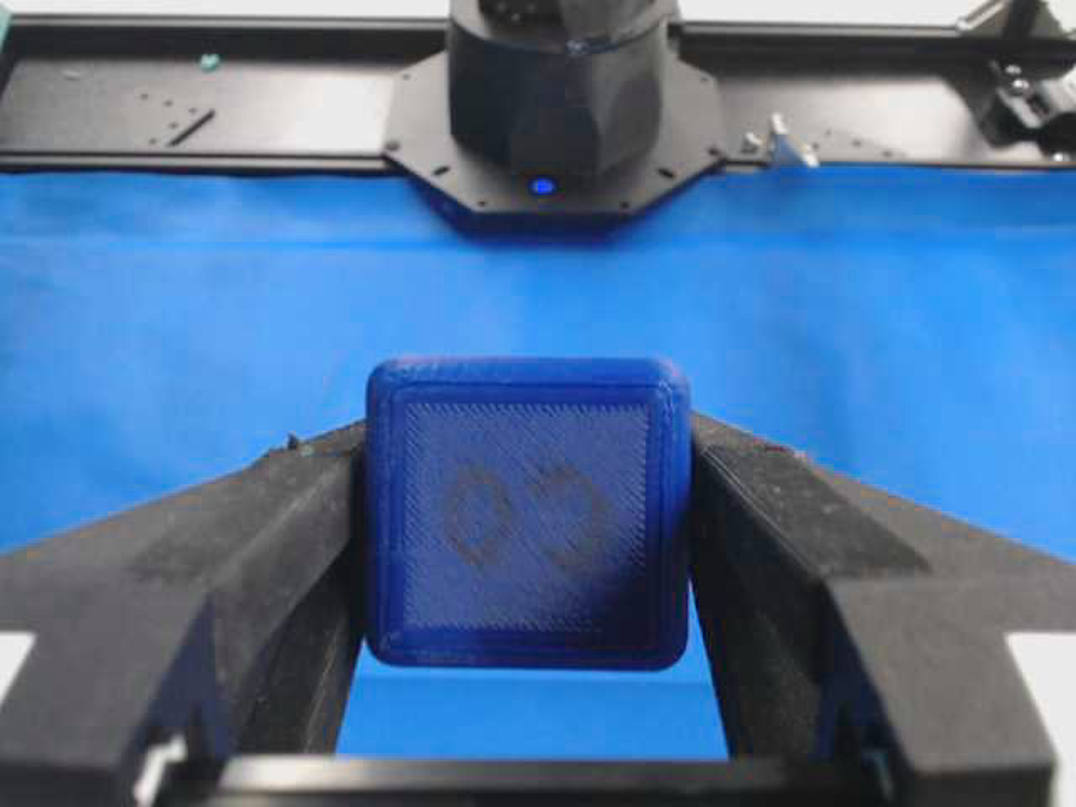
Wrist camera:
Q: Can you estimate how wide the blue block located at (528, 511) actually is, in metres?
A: I'd put it at 0.041 metres.
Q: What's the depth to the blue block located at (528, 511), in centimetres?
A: The depth is 13.8 centimetres.
